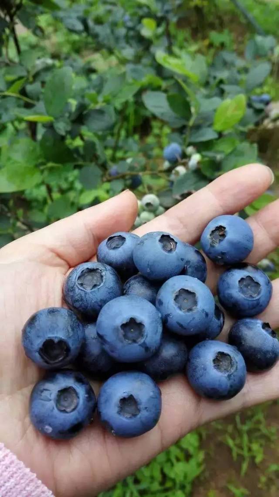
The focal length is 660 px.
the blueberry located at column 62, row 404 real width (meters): 0.020
